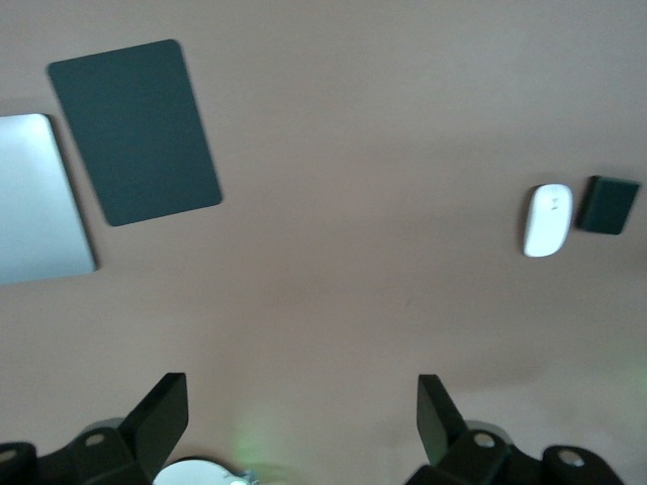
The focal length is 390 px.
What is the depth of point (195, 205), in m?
0.539
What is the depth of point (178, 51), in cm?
47.4
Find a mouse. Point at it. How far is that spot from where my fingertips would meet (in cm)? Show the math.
Where the fingertips would meet: at (302, 394), depth ≈ 16.4 cm
Mouse: at (548, 218), depth ≈ 57.6 cm
Ahead = object depth − fingertip depth = 57.6 − 16.4 = 41.2 cm
Right of the fingertips ≈ 33.8 cm
Down from the fingertips ≈ -10.4 cm
Distance = √(ahead² + right² + down²) = √(41.2² + 33.8² + (-10.4)²) = 54.3 cm
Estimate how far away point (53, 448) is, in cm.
63.7
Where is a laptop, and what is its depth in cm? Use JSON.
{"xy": [40, 200], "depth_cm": 50.5}
